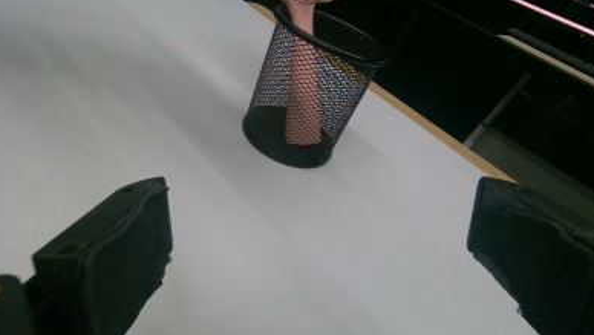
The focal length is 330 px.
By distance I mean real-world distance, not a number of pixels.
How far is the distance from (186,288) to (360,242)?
0.394ft

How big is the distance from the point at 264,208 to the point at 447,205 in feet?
0.607

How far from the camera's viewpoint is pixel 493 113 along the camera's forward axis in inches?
58.06

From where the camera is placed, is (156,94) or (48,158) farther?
(156,94)

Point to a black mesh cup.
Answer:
(310, 89)

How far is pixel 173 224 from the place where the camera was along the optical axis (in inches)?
7.27

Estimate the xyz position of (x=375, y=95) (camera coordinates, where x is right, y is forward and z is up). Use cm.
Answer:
(11.0, 46.6, 10.0)

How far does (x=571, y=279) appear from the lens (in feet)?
0.199

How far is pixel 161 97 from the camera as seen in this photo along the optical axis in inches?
10.78

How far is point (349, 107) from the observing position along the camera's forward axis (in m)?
0.250

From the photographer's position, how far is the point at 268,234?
0.671 feet

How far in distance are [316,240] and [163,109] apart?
158 millimetres

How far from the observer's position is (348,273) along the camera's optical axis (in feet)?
0.671

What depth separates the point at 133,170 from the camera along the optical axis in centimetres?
20.3

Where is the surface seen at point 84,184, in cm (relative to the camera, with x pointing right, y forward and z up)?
(-11.8, 18.2, -0.9)

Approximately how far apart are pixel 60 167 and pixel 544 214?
0.716ft

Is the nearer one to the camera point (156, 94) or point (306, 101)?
point (306, 101)

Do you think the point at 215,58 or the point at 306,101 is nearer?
the point at 306,101
